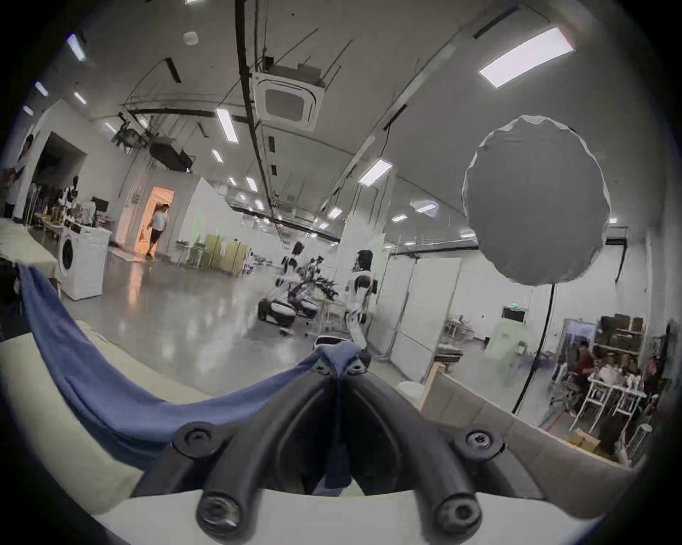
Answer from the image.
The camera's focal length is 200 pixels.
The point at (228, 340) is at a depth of 2.34 m.
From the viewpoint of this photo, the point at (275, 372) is 2.00 m away.
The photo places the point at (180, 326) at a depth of 2.12 m.
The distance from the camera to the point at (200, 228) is 5.96 m.
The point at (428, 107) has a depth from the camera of 3.07 m.
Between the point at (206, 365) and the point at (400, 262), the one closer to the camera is the point at (206, 365).
